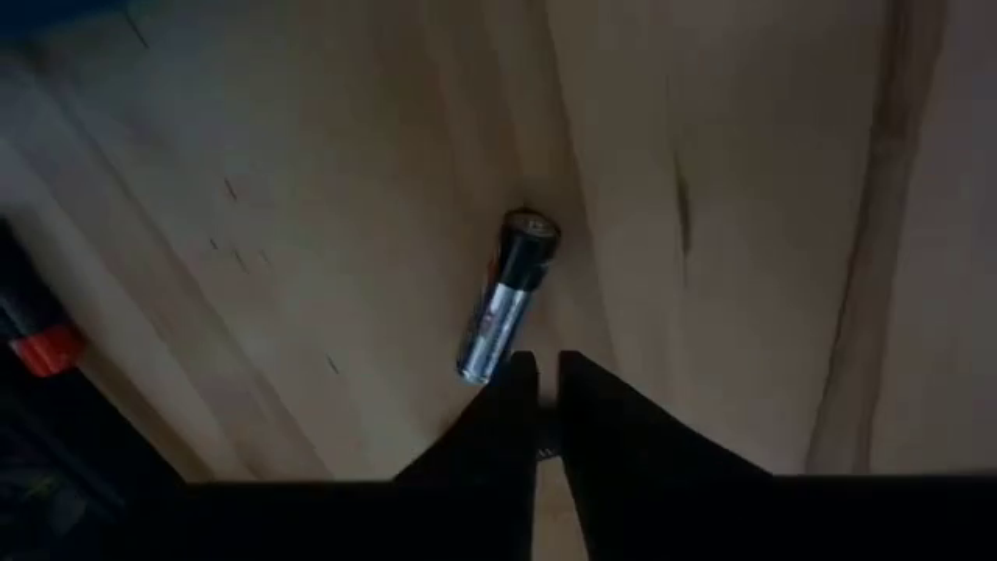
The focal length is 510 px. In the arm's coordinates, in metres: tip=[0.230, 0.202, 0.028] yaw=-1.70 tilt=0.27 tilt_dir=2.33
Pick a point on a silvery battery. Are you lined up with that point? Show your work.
Silvery battery: at (505, 298)
Where the gripper would land: (557, 311)
Gap right in the picture ≈ -0.012 m
Gap up in the picture ≈ 0.008 m
Picture right, in the arm's axes = (cos(yaw), sin(yaw)) = (cos(-1.70), sin(-1.70)) = (-0.129, -0.992)
Picture up, in the arm's axes = (-sin(yaw), cos(yaw)) = (0.992, -0.129)
Move = gap right * picture right + gap up * picture up = -0.012 * (-0.129, -0.992) + 0.008 * (0.992, -0.129) = (0.009, 0.011) m
Target = tip + move = (0.230, 0.202) + (0.009, 0.011) = (0.239, 0.213) m
Length of the move = sqrt(0.009^2 + 0.011^2) = 0.014 m
Lined up (within 0.02 m)? 0.014 < 0.02, so yes
